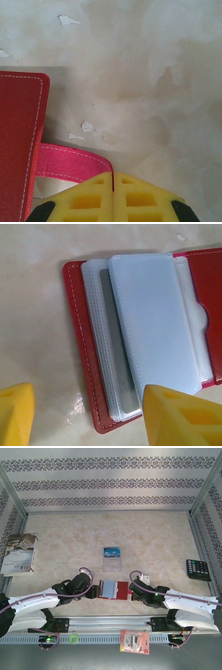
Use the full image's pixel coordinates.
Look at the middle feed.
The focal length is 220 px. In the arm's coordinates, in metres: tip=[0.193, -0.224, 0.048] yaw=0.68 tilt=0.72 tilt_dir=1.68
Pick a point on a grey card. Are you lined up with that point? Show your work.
Grey card: pixel (122, 369)
Where the gripper would land if lowered vertically: (61, 381)
Offset right in the image ≈ 0.035 m
Offset up in the image ≈ 0.007 m
Image right, in the arm's axes = (cos(yaw), sin(yaw)) = (cos(0.68), sin(0.68)) = (0.778, 0.629)
Image up, in the arm's axes = (-sin(yaw), cos(yaw)) = (-0.629, 0.778)
Move = offset right * image right + offset up * image up = 0.035 * (0.778, 0.629) + 0.007 * (-0.629, 0.778) = (0.023, 0.027) m
Goal = tip + move = (0.193, -0.224) + (0.023, 0.027) = (0.216, -0.197) m
Length of the move = sqrt(0.023^2 + 0.027^2) = 0.035 m
Lined up (within 0.02 m)? 0.035 >= 0.02, so no
